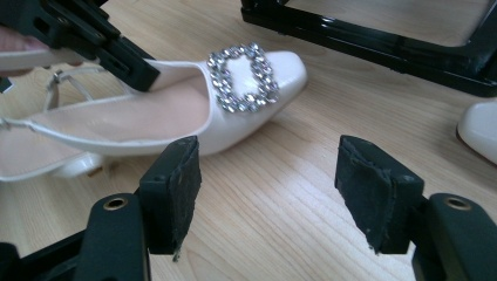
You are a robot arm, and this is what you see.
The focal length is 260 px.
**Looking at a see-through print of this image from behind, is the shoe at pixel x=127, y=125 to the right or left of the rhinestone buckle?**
right

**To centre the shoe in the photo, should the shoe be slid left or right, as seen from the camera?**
right

